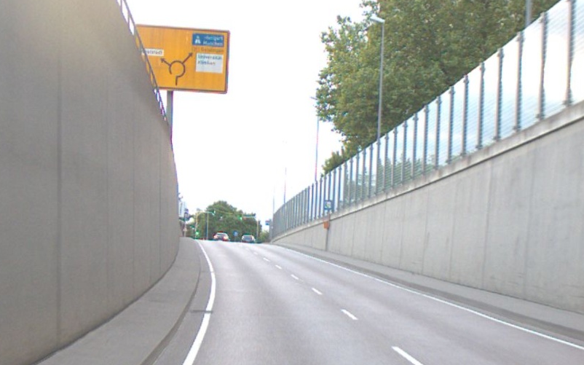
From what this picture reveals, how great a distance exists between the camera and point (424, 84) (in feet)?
233

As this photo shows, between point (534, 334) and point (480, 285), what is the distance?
12526 mm

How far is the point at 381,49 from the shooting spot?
72639 millimetres

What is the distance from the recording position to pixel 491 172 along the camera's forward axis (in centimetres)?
3515

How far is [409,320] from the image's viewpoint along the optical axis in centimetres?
2551

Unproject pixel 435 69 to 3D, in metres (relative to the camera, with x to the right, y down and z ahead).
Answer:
(8.71, -6.50, 71.49)

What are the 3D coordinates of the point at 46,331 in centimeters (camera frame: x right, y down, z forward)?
(-276, 161, 1325)

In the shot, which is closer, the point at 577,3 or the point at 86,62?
the point at 86,62

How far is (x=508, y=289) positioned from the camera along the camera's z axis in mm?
31291

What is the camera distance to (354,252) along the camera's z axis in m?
64.2

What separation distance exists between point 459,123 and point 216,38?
979 centimetres

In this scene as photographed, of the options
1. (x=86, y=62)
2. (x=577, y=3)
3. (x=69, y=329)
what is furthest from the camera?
(x=577, y=3)

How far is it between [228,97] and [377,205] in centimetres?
1518

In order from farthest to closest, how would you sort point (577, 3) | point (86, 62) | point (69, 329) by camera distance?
1. point (577, 3)
2. point (86, 62)
3. point (69, 329)

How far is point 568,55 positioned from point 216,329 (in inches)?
486

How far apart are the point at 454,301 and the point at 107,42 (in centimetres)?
1586

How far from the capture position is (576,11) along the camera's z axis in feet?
92.9

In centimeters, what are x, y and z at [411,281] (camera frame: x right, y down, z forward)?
(431, 341, 4213)

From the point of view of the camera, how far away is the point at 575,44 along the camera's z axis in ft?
93.2

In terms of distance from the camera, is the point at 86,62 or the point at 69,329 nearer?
the point at 69,329

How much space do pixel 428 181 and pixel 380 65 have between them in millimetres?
28149

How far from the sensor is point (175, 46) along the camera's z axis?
44.2 meters

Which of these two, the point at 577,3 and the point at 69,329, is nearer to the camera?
the point at 69,329
